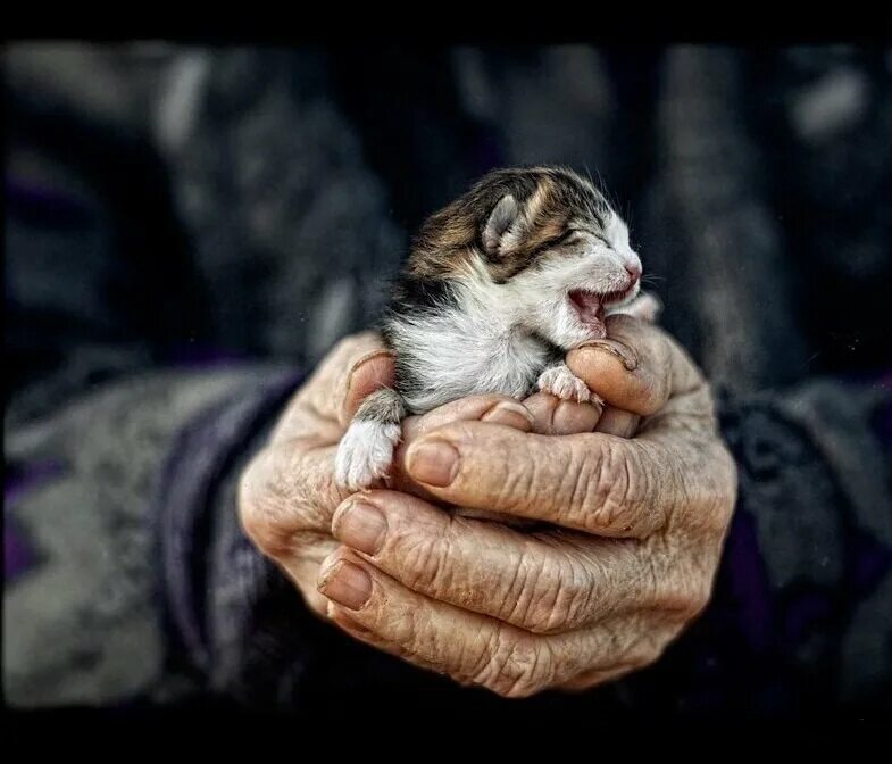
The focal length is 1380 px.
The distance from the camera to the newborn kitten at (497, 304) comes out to 35.3 cm.
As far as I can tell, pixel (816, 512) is 44.4 cm from the camera.
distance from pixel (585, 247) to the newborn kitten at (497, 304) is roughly 2.7 cm
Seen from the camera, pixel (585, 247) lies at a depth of 34.5 cm.
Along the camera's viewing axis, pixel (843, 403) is 46.2 cm out.
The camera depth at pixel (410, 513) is 34.6 cm.
